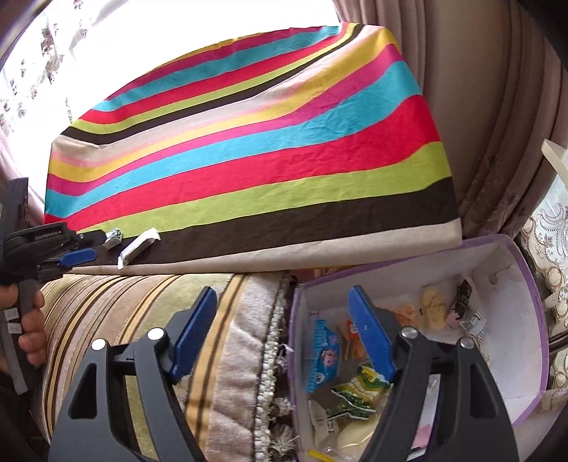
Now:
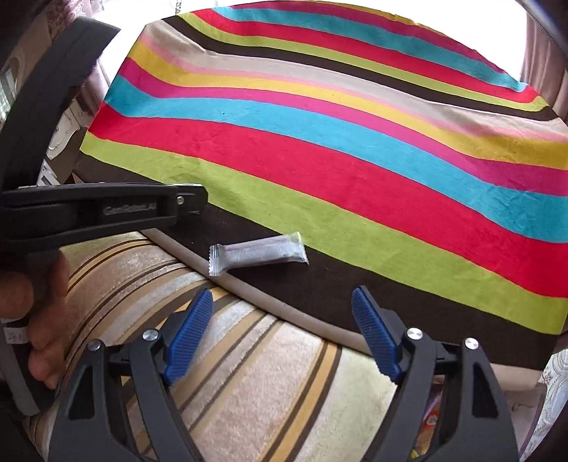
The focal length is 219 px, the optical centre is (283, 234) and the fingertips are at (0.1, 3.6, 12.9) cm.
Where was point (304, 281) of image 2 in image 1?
[160, 249]
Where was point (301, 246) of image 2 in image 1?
[155, 233]
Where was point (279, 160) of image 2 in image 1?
[145, 198]
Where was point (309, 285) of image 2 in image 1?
[162, 250]
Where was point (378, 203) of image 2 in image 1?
[197, 189]
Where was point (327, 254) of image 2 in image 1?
[170, 230]
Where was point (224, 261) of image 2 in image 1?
[122, 259]
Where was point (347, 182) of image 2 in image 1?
[179, 188]
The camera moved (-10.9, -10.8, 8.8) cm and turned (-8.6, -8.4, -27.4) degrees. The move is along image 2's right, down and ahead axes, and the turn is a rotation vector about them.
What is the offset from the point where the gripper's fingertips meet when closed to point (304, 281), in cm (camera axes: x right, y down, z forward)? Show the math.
Match in image 1: (160, 249)
Lens distortion: too large to triangulate
Depth ≈ 14.8 cm
Right of the camera = (x − centre x) × depth ÷ focal length = (304 − 283) × 14.8 ÷ 219 = 1.4 cm
Down from the camera = (y − centre y) × depth ÷ focal length = (281 − 234) × 14.8 ÷ 219 = 3.2 cm
From the fingertips = (right, down, depth) − fingertips = (1.4, 3.2, 14.8) − (0.1, 3.6, 12.9) = (1.3, -0.4, 1.9) cm
Would closing now pinch that exact spot? no
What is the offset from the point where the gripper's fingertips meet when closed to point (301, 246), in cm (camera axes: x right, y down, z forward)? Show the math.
Match in image 1: (155, 233)
Lens distortion: too large to triangulate
Depth ≈ 15.6 cm
Right of the camera = (x − centre x) × depth ÷ focal length = (301 − 283) × 15.6 ÷ 219 = 1.3 cm
Down from the camera = (y − centre y) × depth ÷ focal length = (246 − 234) × 15.6 ÷ 219 = 0.9 cm
From the fingertips = (right, down, depth) − fingertips = (1.3, 0.9, 15.6) − (0.1, 3.6, 12.9) = (1.2, -2.7, 2.7) cm
Would closing now pinch that exact spot? no
